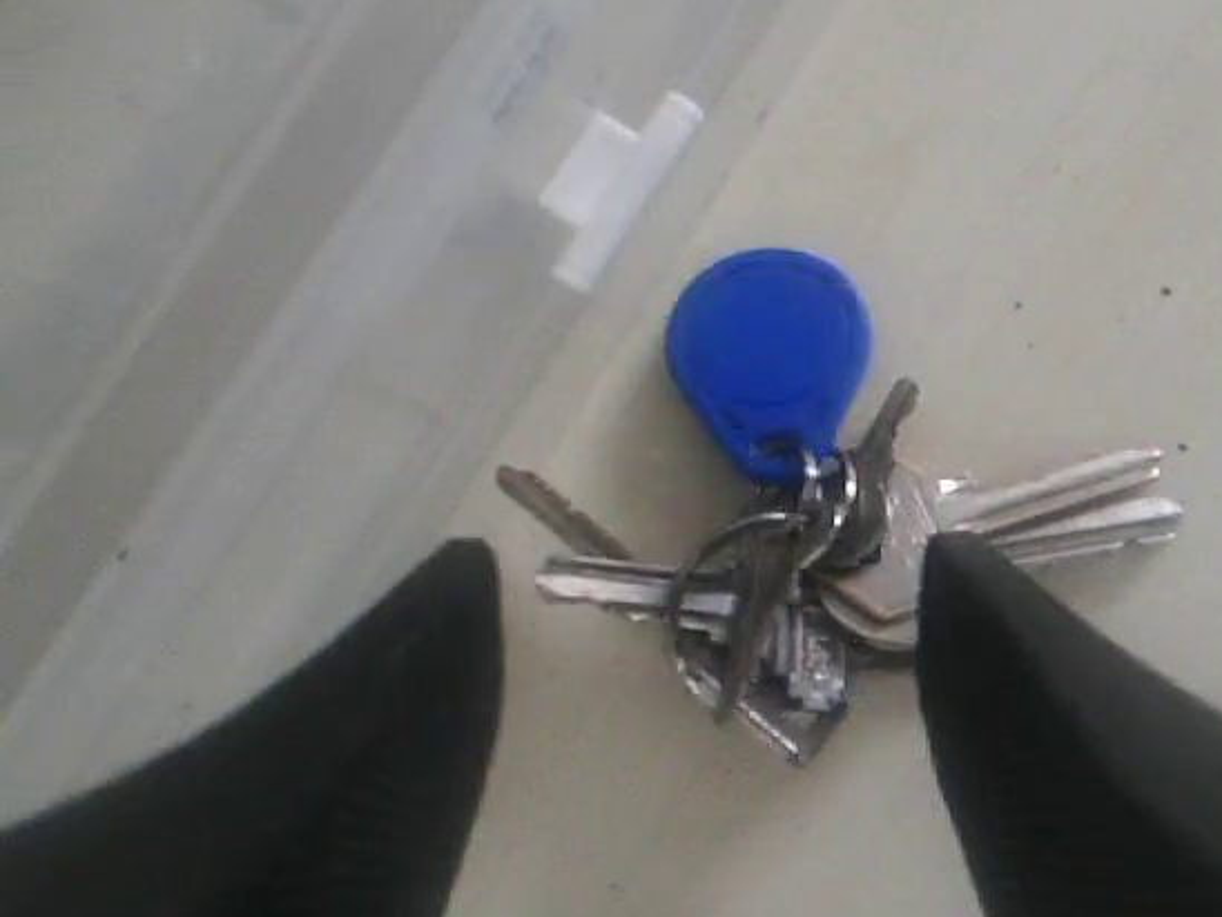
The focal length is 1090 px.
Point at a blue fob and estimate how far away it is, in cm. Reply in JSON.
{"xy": [770, 358], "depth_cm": 15.7}
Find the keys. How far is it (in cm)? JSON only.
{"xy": [835, 558], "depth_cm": 15.9}
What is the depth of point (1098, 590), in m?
0.158
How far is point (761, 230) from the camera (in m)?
0.176
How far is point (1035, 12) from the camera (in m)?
0.175
